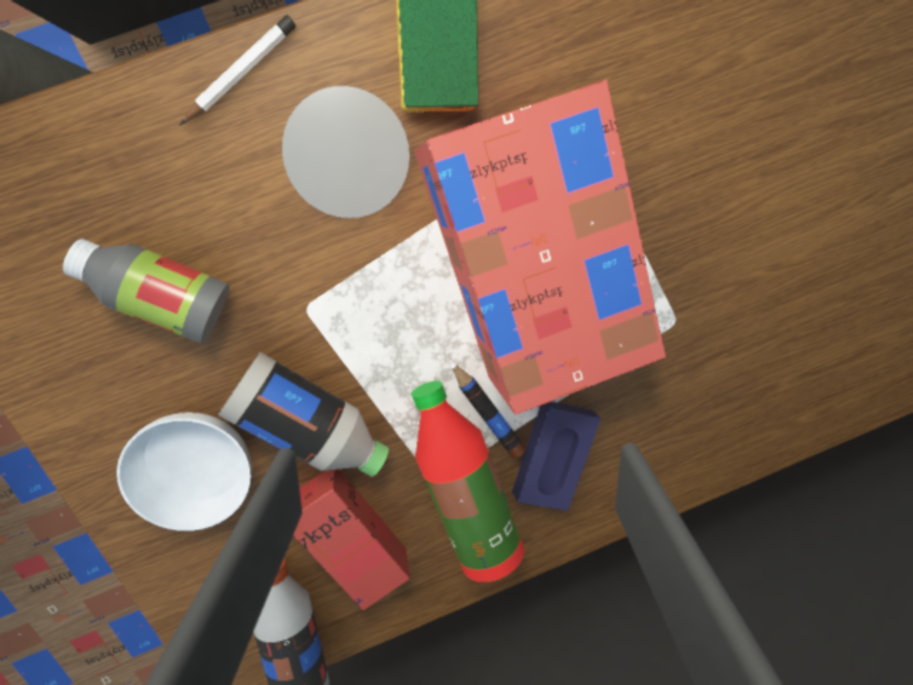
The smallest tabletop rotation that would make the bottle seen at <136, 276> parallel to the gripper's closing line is 27 deg.
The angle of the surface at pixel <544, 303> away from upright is 90 deg.
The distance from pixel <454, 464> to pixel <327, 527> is 0.131 metres.
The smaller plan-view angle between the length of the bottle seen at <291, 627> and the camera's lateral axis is 83 deg.
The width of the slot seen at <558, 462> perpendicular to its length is 0.028 metres.
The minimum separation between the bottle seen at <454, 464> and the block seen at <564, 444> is 0.012 metres.
